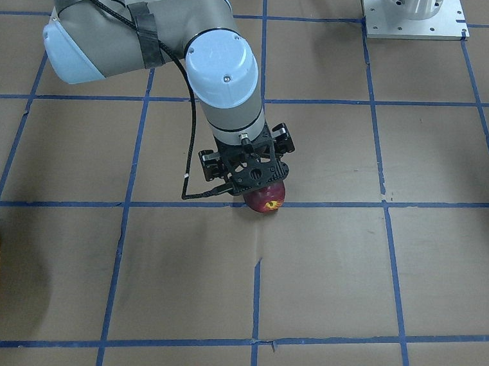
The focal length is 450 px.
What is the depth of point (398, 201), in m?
0.869
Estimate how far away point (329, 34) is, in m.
1.080
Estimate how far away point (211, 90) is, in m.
0.486
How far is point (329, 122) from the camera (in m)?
0.952
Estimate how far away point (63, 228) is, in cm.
81.1
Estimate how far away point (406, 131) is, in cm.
94.7
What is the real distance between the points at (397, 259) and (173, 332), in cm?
40.4
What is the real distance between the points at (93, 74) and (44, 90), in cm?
51.3
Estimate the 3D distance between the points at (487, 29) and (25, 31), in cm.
110.2
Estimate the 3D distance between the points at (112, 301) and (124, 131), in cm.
33.5
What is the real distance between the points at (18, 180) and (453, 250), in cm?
83.1
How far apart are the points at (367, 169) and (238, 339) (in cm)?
39.7
